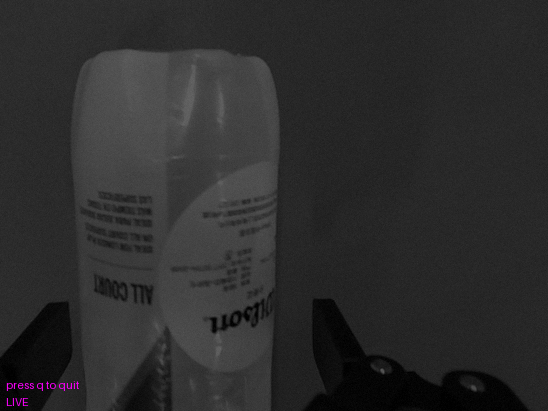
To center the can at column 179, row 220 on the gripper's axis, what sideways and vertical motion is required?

2 mm left / 44 mm up

